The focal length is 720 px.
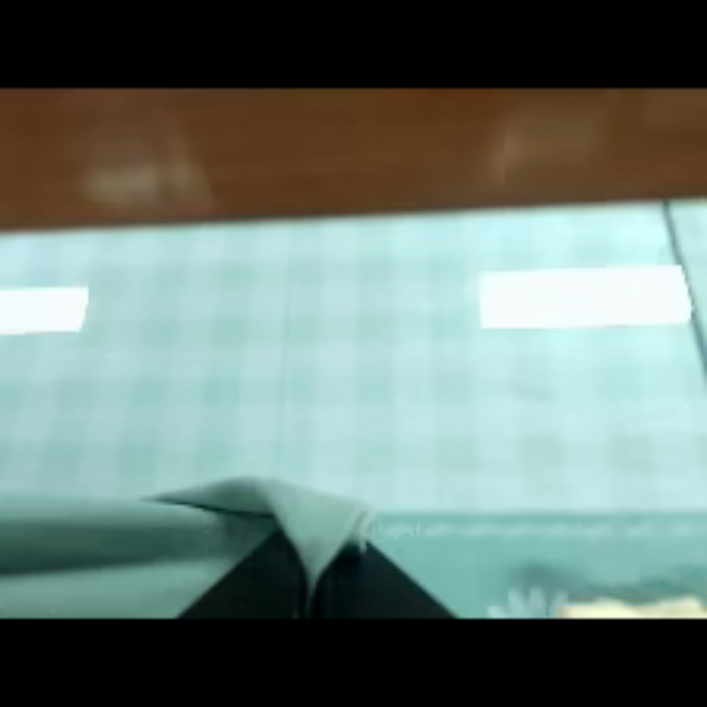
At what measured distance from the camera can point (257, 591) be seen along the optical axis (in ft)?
0.465

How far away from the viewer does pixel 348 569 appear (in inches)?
6.06

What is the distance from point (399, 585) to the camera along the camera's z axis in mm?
147
